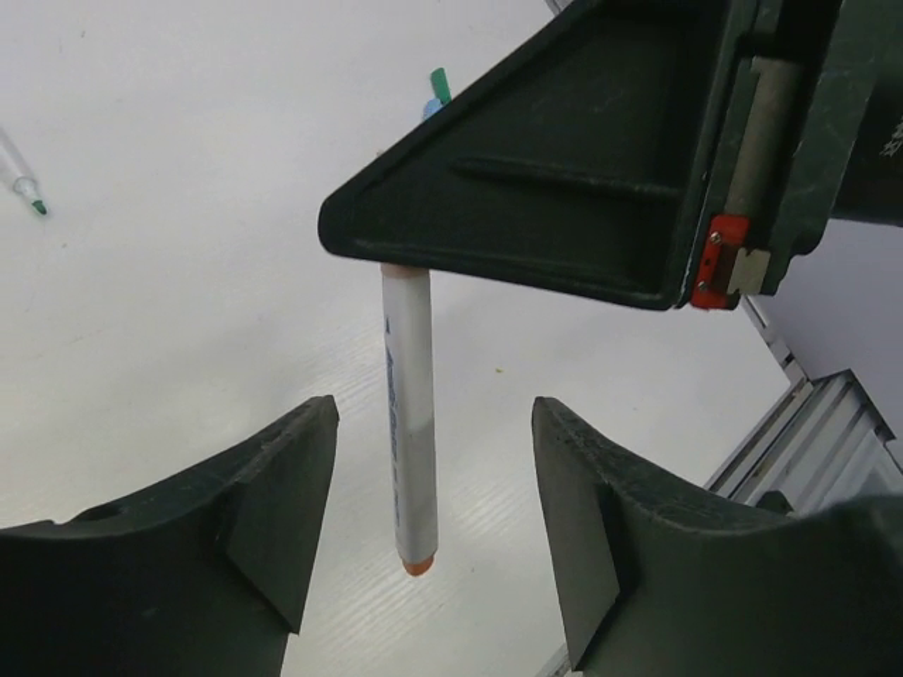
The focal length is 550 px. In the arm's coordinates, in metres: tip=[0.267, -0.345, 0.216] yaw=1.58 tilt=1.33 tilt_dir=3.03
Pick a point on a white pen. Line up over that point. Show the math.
White pen: pixel (405, 303)
Where the gripper would land: (433, 406)
Gap right in the image ≈ -0.017 m
Gap up in the image ≈ 0.017 m
Image right, in the arm's axes = (cos(yaw), sin(yaw)) = (cos(1.58), sin(1.58)) = (-0.009, 1.000)
Image up, in the arm's axes = (-sin(yaw), cos(yaw)) = (-1.000, -0.009)
Move = gap right × image right + gap up × image up = -0.017 × (-0.009, 1.000) + 0.017 × (-1.000, -0.009) = (-0.017, -0.017) m
Goal = tip + move = (0.267, -0.345) + (-0.017, -0.017) = (0.250, -0.362) m
Length of the move = √((-0.017)² + (-0.017)²) = 0.024 m
Lined up before the move (within 0.02 m)? 0.024 ≥ 0.02, so no
